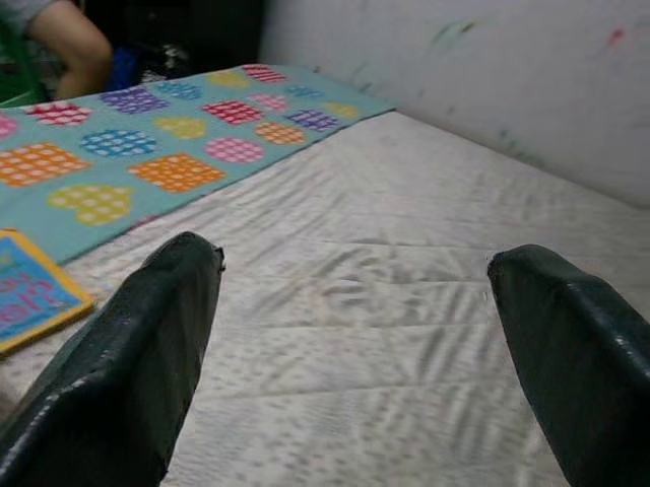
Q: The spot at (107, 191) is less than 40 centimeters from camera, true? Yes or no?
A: No.
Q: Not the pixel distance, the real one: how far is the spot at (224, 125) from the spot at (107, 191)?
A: 39.4 centimeters.
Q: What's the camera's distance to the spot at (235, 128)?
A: 100.1 centimeters.
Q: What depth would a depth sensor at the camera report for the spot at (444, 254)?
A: 75.3 centimeters.
